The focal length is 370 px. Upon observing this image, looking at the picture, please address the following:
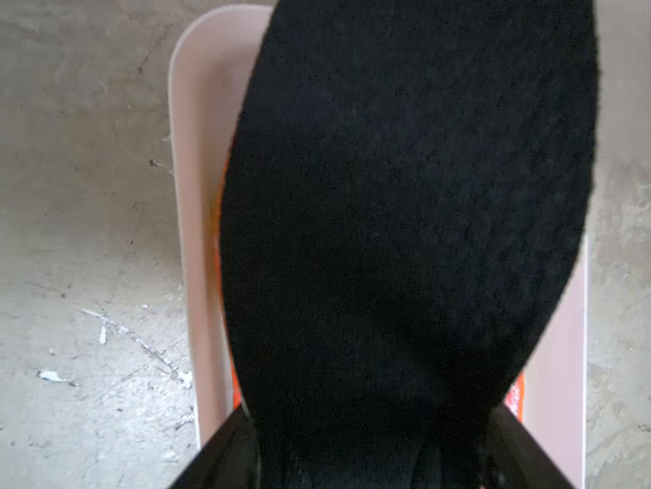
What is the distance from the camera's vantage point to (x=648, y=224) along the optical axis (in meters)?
0.23

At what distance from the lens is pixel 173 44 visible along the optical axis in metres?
0.16

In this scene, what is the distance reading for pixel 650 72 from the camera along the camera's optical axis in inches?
8.61

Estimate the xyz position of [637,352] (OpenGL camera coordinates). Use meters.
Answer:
(0.231, -0.075, -0.248)

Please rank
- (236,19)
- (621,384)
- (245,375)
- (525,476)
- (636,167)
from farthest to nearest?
1. (621,384)
2. (636,167)
3. (236,19)
4. (245,375)
5. (525,476)

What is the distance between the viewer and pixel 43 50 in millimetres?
150

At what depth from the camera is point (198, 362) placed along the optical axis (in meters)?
0.14

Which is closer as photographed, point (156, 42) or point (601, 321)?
point (156, 42)

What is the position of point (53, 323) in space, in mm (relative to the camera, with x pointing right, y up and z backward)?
(-106, -28, -165)

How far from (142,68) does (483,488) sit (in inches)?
7.03

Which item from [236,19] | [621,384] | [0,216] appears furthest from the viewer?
[621,384]

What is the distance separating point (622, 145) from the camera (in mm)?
220

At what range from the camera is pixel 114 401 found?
0.17 m

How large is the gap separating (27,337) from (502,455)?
17.6 centimetres

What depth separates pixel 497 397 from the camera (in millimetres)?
75

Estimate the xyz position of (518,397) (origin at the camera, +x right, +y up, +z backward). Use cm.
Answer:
(11.7, -8.6, -21.4)

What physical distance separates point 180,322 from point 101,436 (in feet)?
0.17

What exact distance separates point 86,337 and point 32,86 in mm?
94

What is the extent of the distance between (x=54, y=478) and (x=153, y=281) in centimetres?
8.2

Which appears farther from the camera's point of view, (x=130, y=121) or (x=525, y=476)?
(x=130, y=121)

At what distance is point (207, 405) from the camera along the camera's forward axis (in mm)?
153

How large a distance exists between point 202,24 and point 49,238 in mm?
101

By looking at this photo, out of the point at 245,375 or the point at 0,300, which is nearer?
the point at 245,375
